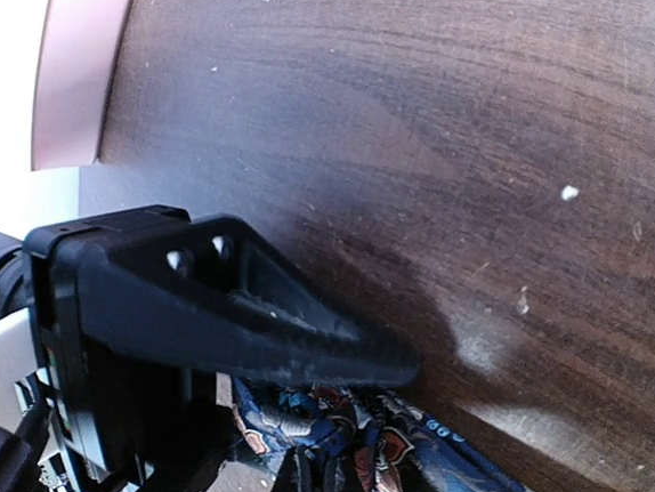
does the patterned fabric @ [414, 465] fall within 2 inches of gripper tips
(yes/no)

Yes.

